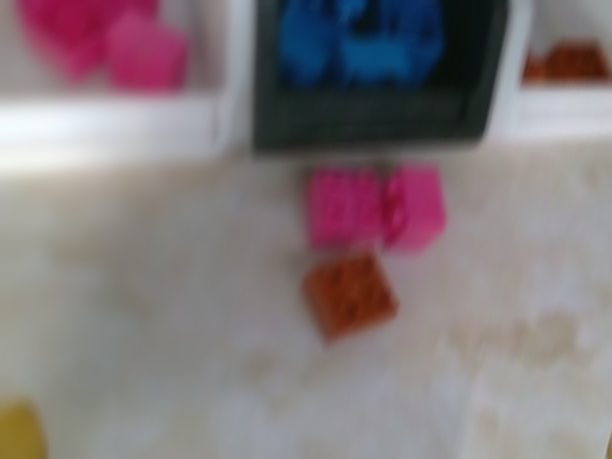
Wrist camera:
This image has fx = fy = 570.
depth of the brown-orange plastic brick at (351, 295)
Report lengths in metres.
0.244 m

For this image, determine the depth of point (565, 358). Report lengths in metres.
0.280 m

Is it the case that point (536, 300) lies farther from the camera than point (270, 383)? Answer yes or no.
yes

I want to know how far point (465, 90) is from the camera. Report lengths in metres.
0.273 m

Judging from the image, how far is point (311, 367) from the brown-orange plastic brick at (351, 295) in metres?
0.036 m

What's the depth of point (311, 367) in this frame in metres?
0.248 m

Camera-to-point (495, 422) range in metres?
0.257 m

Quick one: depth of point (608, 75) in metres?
0.336 m

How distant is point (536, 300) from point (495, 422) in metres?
0.068 m

